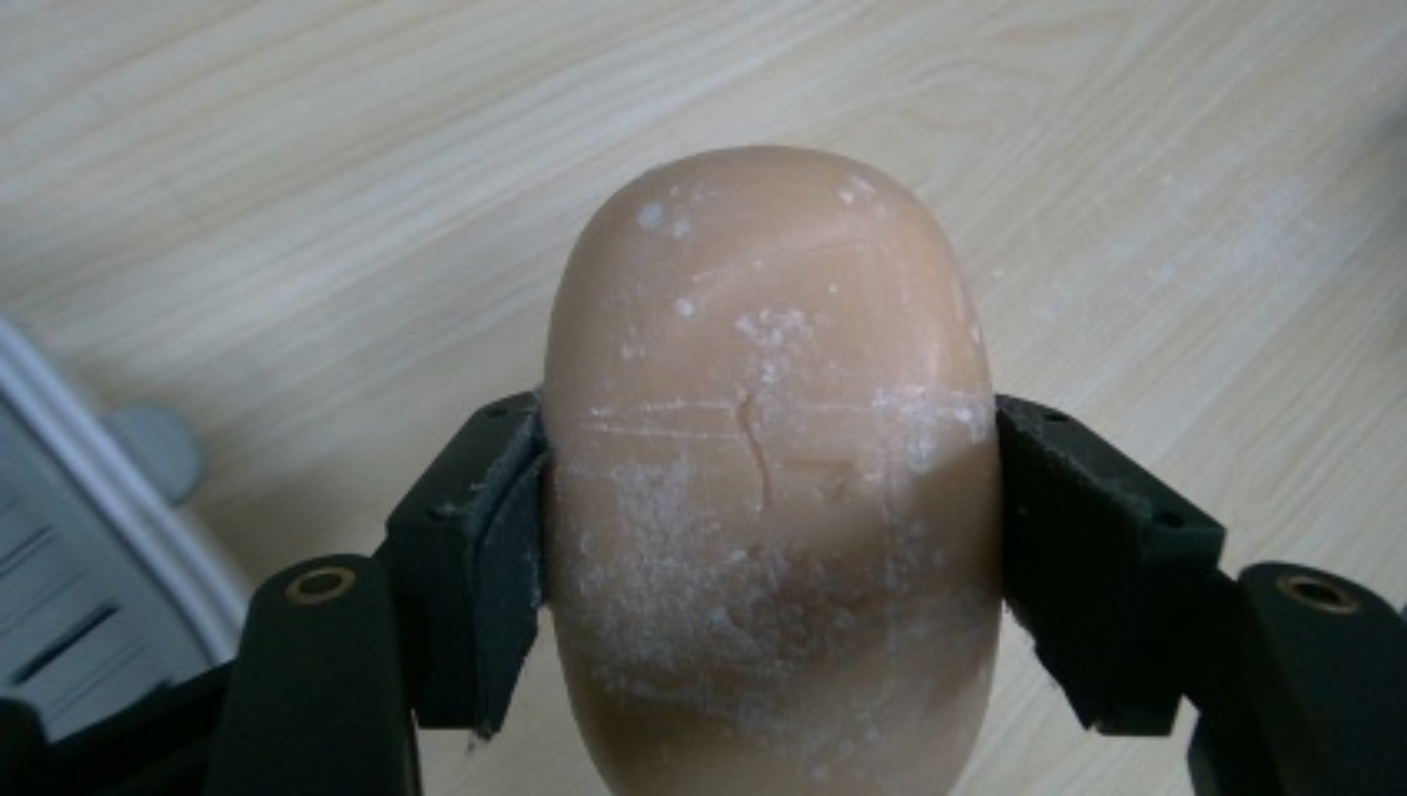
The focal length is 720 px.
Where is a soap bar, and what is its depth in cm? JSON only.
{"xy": [774, 512], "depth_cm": 7.8}
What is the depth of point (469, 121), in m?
0.198
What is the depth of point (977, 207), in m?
0.245
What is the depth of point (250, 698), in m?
0.054
